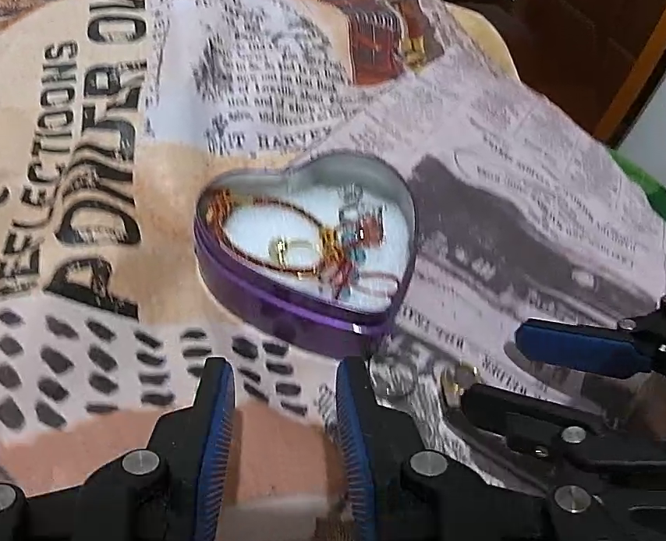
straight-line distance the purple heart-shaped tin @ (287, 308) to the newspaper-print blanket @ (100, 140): 13.8 centimeters
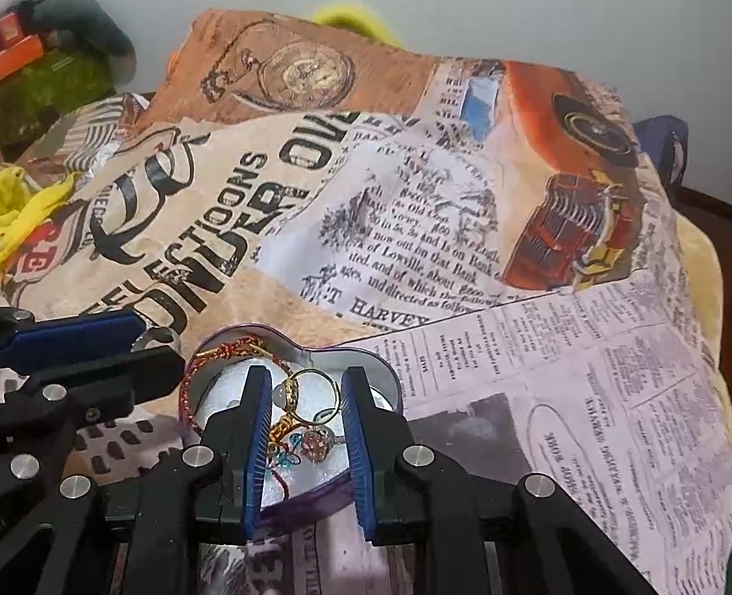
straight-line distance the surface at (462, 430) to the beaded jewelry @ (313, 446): 7.4 centimeters
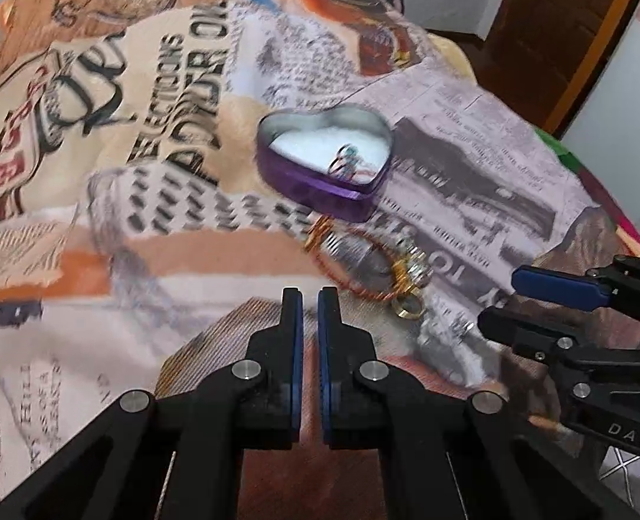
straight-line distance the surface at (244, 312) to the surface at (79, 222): 9.3 centimeters
